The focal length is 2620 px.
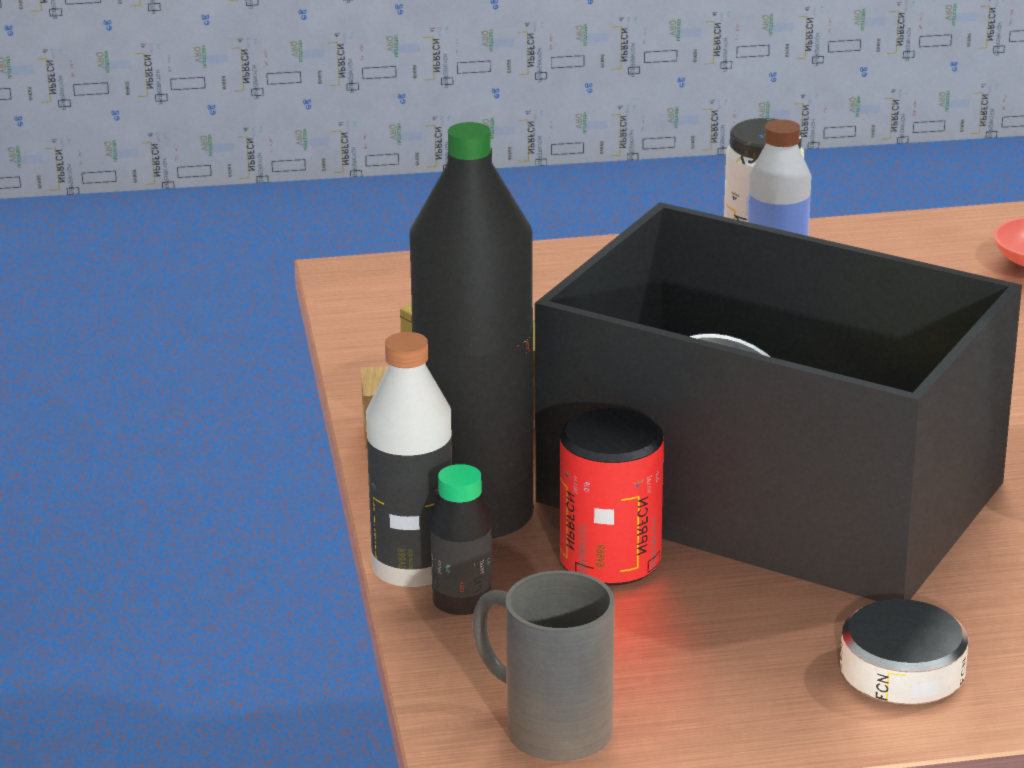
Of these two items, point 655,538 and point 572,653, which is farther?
point 655,538

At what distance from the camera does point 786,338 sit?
205.1 cm

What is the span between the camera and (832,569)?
188.1 centimetres

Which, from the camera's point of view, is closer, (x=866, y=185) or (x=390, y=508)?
(x=390, y=508)

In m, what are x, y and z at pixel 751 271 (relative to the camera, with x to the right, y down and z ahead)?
(0.186, -0.088, 2.041)

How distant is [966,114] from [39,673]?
2.08 meters

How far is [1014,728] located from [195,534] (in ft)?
6.03

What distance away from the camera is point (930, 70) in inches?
175.28

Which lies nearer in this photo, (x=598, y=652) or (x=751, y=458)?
(x=598, y=652)

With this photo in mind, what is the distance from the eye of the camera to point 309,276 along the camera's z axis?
7.670ft

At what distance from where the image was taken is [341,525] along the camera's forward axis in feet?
11.27

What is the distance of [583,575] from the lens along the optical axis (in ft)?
5.64

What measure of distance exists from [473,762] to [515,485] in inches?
11.36

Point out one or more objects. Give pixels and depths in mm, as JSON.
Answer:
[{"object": "bottle", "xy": [460, 541], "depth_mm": 1832}]

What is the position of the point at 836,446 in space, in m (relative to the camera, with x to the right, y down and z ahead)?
(0.227, 0.044, 1.833)

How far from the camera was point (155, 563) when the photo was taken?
132.15 inches

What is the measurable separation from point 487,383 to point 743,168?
21.06 inches

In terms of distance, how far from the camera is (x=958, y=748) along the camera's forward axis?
1719mm
